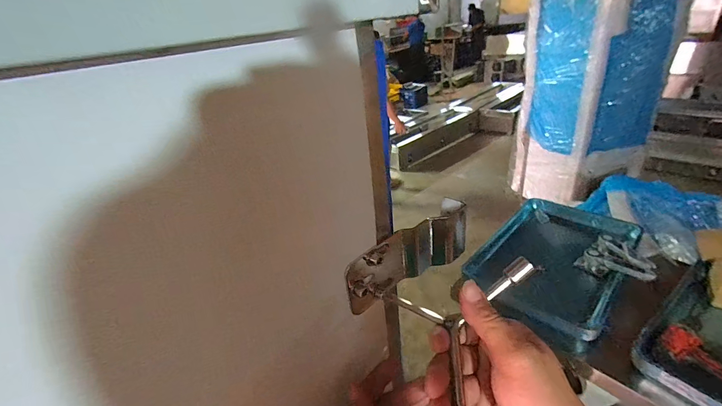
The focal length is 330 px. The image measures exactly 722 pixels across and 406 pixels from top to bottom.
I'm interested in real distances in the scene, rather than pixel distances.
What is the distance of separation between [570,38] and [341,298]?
2.277 m

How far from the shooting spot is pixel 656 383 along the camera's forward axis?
753 millimetres

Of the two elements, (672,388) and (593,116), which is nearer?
(672,388)

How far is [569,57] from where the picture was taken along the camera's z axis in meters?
1.960

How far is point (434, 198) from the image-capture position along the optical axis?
2.884 m

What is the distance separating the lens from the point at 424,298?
2195 millimetres

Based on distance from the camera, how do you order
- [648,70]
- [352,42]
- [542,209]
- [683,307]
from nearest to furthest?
[352,42] < [683,307] < [542,209] < [648,70]

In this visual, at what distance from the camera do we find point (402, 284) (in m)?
2.198

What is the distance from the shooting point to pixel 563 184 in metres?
2.218

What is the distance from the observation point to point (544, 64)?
2.107 m

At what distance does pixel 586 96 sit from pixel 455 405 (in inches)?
88.30

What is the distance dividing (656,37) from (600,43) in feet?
1.028

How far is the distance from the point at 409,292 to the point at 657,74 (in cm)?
193.2

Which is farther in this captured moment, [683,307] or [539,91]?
[539,91]

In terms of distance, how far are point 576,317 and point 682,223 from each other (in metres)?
0.955

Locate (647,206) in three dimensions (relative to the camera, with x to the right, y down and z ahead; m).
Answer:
(1.277, 0.015, 1.476)

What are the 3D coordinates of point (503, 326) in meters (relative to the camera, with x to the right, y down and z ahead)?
(0.098, 0.084, 0.228)

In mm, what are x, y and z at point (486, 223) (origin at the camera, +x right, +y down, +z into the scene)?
(1012, 162, 2672)

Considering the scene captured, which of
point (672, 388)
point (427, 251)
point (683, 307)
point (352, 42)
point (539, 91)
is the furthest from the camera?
point (539, 91)

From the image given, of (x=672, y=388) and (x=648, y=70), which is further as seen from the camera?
(x=648, y=70)

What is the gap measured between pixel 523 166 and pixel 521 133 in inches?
9.48

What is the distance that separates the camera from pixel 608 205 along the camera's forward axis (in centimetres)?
143.0

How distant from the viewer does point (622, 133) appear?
2.009 metres
